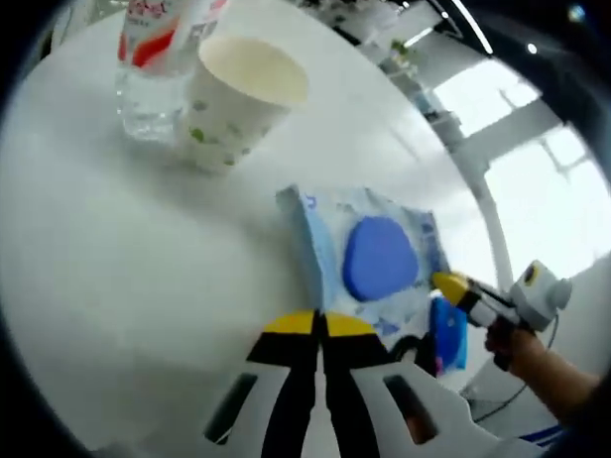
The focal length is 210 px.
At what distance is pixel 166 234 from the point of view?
0.363 ft

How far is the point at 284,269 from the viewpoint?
15.3 cm

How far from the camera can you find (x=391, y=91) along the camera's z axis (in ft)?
2.044

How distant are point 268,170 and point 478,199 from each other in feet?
9.330

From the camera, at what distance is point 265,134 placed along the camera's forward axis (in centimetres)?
11.6

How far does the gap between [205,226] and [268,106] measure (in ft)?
0.277

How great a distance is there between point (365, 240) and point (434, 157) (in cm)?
68.4

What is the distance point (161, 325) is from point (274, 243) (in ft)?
0.327

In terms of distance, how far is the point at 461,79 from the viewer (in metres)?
2.461

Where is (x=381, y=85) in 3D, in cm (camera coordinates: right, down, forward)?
(25.0, -48.3, 55.7)

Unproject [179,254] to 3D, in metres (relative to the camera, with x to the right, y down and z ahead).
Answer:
(-0.078, 0.016, 0.113)

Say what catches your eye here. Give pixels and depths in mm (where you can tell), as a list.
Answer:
- paper cup [243, 100]: 81 mm
- water bottle [154, 60]
- round white table [119, 279]
- packet [448, 333]: 248 mm
- wet wipes pack [377, 259]: 183 mm

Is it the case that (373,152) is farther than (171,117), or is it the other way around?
(373,152)

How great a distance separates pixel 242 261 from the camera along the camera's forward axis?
0.449 ft

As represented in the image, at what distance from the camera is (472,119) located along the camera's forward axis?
7.411 ft

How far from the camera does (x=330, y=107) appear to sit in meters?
0.279

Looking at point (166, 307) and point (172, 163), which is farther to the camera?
point (172, 163)

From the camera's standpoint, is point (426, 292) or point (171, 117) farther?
point (426, 292)
